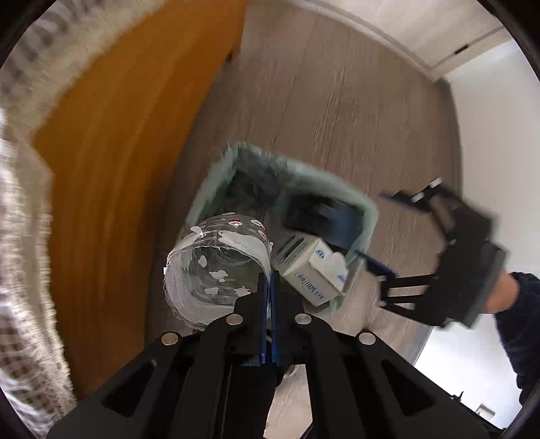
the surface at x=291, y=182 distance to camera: 0.296m
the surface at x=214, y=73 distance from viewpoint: 0.363m
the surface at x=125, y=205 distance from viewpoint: 0.211m
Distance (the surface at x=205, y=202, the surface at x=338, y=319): 0.490m
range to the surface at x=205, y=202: 0.265m
